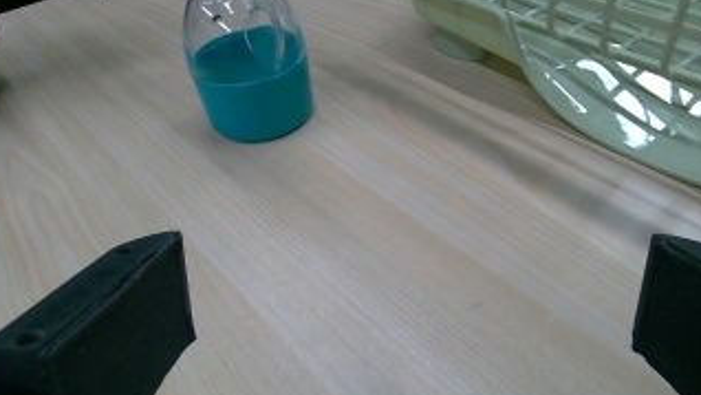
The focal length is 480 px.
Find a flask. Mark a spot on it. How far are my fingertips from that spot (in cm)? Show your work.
Where the fingertips would meet: pixel (405, 244), depth ≈ 11.2 cm
Flask: pixel (247, 56), depth ≈ 24.3 cm
Forward = object depth - fingertip depth = 24.3 - 11.2 = 13.1 cm
Right of the fingertips ≈ -6.9 cm
Down from the fingertips ≈ -8.8 cm
Distance = √(forward² + right² + down²) = √(13.1² + (-6.9)² + (-8.8)²) = 17.2 cm
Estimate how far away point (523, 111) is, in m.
0.276
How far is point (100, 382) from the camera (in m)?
0.066
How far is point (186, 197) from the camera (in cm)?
24.7
